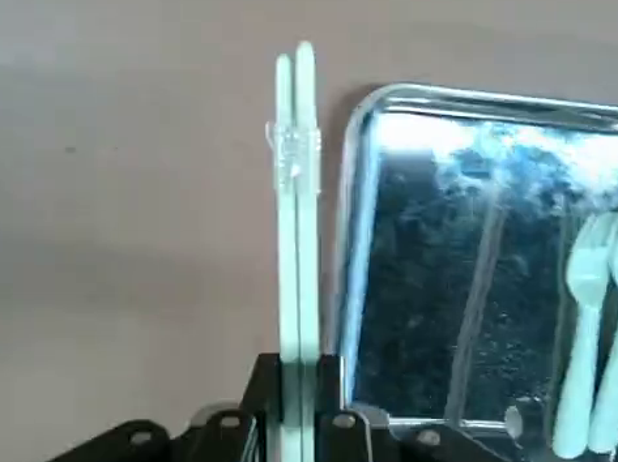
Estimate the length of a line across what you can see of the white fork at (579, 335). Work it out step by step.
Actual size ≈ 15.1 cm
Opposite edges: (561, 456), (598, 214)
Size in pixels = √((598 − 561)² + (456 − 214)²) = 245 px
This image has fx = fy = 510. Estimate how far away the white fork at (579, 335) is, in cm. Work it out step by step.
Distance from the camera = focal length × actual size / size in pixels = 510 × 15.1 / 245 = 31.4 cm
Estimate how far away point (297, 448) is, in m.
0.14
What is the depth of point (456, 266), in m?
0.28
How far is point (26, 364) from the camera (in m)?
0.27
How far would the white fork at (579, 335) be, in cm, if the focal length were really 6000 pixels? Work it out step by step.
Distance from the camera = focal length × actual size / size in pixels = 6000 × 15.1 / 245 = 369.8 cm
